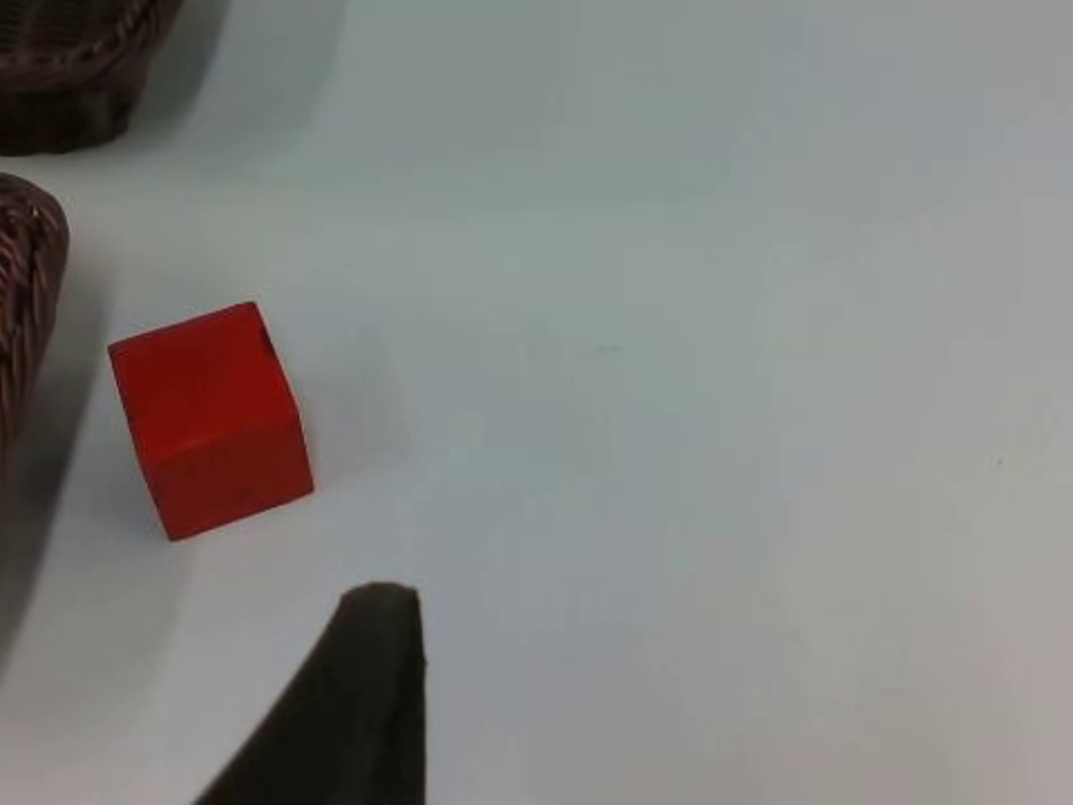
Does the red cube @ [209, 421] fit in 7cm of space side to side? Answer in JSON.
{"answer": true}
Which one is more in the foreground, the red cube @ [209, 421] or the bare white tabletop @ [774, 289]? Answer in JSON.
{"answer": "red cube"}
